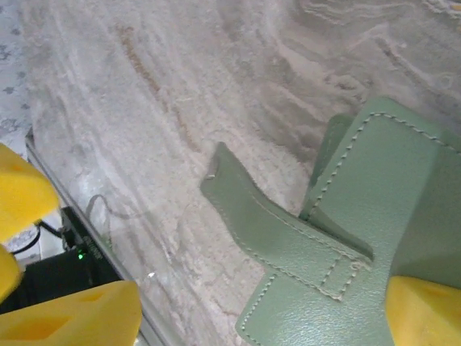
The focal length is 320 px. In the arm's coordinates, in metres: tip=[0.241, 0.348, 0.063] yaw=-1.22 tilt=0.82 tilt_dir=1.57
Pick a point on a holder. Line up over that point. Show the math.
Holder: at (412, 190)
Spot straight below the gripper: (291, 277)
Offset right in the picture ≈ 0.031 m
Offset up in the picture ≈ 0.032 m
Picture right, in the arm's axes = (cos(yaw), sin(yaw)) = (cos(-1.22), sin(-1.22)) = (0.344, -0.939)
Picture up, in the arm's axes = (-sin(yaw), cos(yaw)) = (0.939, 0.344)
Move = offset right × picture right + offset up × picture up = 0.031 × (0.344, -0.939) + 0.032 × (0.939, 0.344) = (0.041, -0.018) m
Goal = tip + move = (0.241, 0.348) + (0.041, -0.018) = (0.282, 0.330) m
Distance to move = √(0.041² + (-0.018)²) = 0.045 m
Lined up before moving (within 0.02 m)? 0.045 ≥ 0.02, so no
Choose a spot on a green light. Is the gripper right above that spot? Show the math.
Green light: at (80, 256)
Spot straight below the gripper: (291, 277)
Offset right in the picture ≈ -0.319 m
Offset up in the picture ≈ -0.101 m (measured parallel to the ground, though from here the point appears above the landing spot)
Picture right, in the arm's axes = (cos(yaw), sin(yaw)) = (cos(-1.22), sin(-1.22)) = (0.344, -0.939)
Picture up, in the arm's axes = (-sin(yaw), cos(yaw)) = (0.939, 0.344)
Move = offset right × picture right + offset up × picture up = -0.319 × (0.344, -0.939) + (-0.101) × (0.939, 0.344) = (-0.205, 0.265) m
Goal = tip + move = (0.241, 0.348) + (-0.205, 0.265) = (0.036, 0.613) m
Distance to move = √((-0.205)² + 0.265²) = 0.335 m
Lined up (within 0.02 m)? 0.335 ≥ 0.02, so no
